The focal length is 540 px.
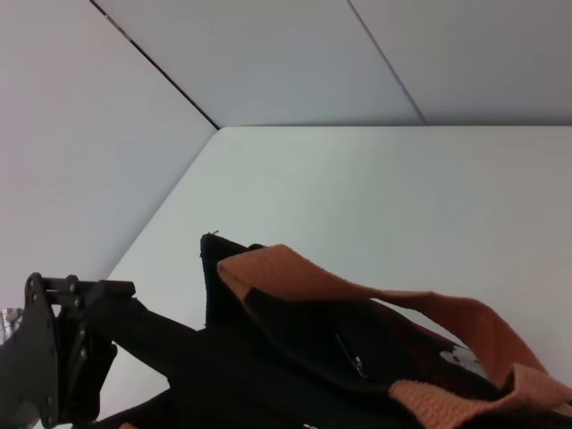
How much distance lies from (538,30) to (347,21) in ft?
0.550

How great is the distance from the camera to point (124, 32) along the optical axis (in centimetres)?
74.6

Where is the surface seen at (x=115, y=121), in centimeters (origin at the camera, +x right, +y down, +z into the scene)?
(-24.9, -13.4, 76.9)

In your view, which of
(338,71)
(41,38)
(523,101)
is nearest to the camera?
(523,101)

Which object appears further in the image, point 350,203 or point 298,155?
point 298,155

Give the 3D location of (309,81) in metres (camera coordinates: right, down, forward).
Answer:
(0.020, -0.154, 0.622)

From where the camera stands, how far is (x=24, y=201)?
27.70 inches

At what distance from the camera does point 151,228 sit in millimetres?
832

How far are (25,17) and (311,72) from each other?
1.195 ft

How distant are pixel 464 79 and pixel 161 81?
0.477 metres

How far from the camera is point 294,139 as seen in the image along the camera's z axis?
2.410 ft

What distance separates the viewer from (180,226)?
2.564ft

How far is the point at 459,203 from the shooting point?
492mm

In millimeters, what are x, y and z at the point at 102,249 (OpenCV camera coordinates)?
(-275, 49, 788)

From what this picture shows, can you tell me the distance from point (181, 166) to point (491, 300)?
1.863 ft

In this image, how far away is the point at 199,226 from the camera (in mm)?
748

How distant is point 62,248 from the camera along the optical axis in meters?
0.747

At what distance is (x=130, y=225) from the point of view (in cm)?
81.5

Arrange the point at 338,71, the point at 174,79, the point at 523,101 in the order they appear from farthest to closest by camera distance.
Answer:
the point at 174,79 > the point at 338,71 > the point at 523,101

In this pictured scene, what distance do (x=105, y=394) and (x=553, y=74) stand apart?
0.575 meters

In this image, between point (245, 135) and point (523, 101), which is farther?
point (245, 135)

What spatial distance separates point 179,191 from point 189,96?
14.8 centimetres

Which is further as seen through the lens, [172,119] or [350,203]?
[172,119]
